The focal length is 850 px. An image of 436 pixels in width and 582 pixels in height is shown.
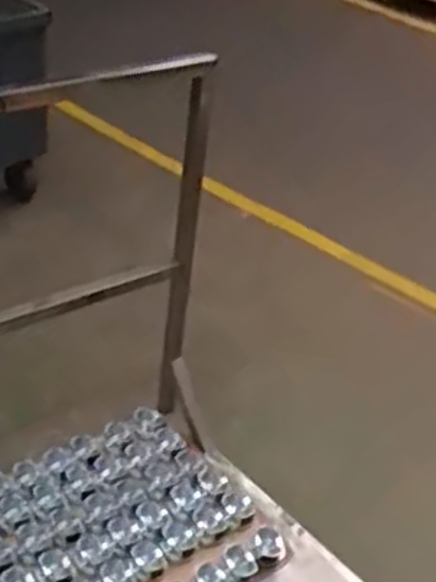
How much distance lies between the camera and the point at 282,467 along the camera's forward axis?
2029 mm

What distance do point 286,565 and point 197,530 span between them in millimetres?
183

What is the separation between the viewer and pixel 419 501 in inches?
81.20

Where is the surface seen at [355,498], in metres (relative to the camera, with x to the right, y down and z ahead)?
(0.336, 0.508, 2.049)

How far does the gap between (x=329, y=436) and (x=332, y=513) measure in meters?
0.187

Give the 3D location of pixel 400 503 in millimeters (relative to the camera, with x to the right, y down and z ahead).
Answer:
(445, 519, 2054)

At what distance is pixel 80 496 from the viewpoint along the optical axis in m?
1.663

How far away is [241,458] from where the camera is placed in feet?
6.604

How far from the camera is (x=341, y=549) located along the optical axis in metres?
2.021

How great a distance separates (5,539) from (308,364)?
88.3 cm

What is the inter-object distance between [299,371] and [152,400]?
0.370 meters

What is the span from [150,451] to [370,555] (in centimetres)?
63.7

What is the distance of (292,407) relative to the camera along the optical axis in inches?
79.37

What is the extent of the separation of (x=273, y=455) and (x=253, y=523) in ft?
1.341

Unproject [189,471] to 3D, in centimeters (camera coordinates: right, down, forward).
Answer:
(-5.8, 37.7, 174.0)

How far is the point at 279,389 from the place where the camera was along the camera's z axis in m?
2.003

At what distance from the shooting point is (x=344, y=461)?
205.6cm

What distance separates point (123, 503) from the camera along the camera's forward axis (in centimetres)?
166.1
